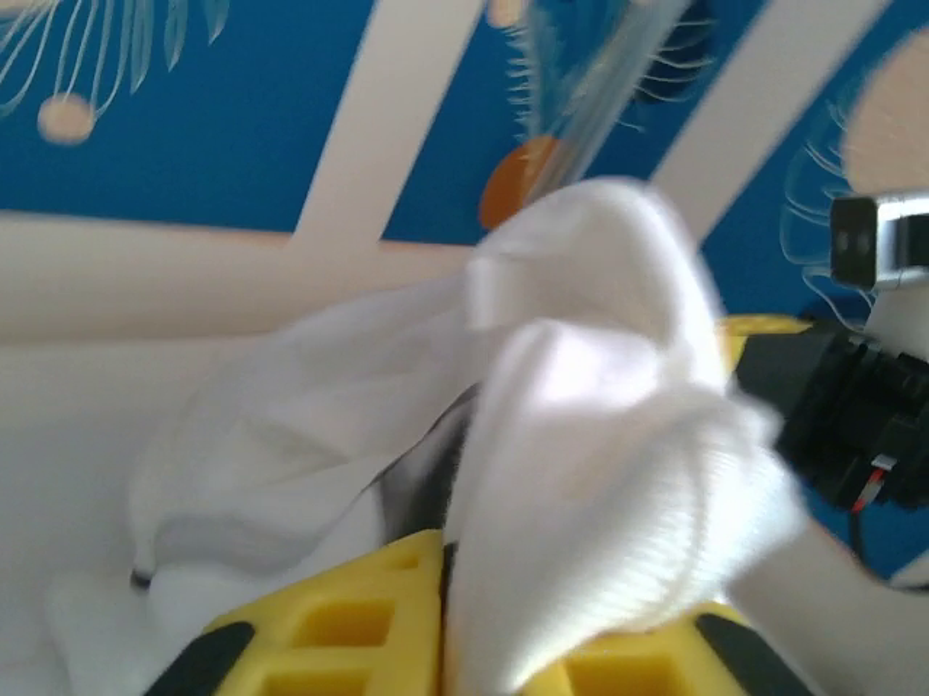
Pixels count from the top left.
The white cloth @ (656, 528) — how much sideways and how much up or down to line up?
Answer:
18 millimetres right / 30 millimetres up
